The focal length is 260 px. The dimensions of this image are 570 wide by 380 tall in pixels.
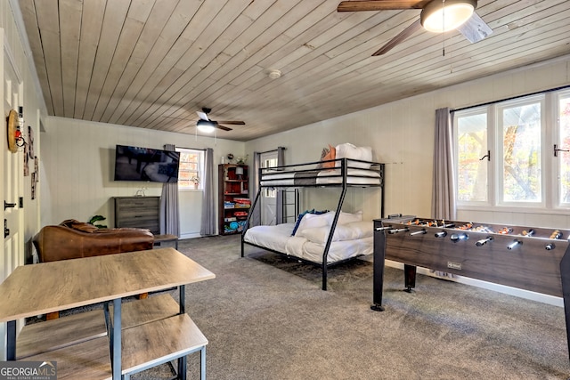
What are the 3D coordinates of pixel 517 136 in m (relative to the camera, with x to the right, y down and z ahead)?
(2.70, -0.62, 3.04)

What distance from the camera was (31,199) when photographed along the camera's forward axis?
2.77m

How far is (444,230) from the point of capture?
220 centimetres

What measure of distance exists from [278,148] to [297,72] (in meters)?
3.09

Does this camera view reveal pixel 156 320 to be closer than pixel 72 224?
Yes

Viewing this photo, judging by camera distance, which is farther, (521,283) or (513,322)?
(513,322)

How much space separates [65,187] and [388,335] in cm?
584

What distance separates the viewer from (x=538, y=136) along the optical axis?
113 inches

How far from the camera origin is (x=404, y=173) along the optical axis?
3992 mm

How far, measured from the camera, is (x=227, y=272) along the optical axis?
12.1 feet

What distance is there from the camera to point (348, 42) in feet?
7.88

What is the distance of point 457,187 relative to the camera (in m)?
3.47

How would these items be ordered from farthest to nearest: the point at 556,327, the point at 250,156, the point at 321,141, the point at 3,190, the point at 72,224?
1. the point at 250,156
2. the point at 321,141
3. the point at 72,224
4. the point at 556,327
5. the point at 3,190

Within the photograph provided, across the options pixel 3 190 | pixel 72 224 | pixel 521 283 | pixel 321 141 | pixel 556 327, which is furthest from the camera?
pixel 321 141

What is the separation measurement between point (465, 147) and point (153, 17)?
3775 mm

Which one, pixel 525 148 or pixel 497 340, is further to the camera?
pixel 525 148

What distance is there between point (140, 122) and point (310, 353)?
516cm

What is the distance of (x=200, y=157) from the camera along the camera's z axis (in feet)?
21.8

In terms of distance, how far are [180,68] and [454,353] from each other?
11.8ft

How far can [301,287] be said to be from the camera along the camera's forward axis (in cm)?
315

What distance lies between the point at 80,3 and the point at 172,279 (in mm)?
2112

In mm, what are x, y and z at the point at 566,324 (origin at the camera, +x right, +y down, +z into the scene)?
(1728, 824, 1606)

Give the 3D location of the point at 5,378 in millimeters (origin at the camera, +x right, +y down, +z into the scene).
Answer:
(-1217, 823, 1143)
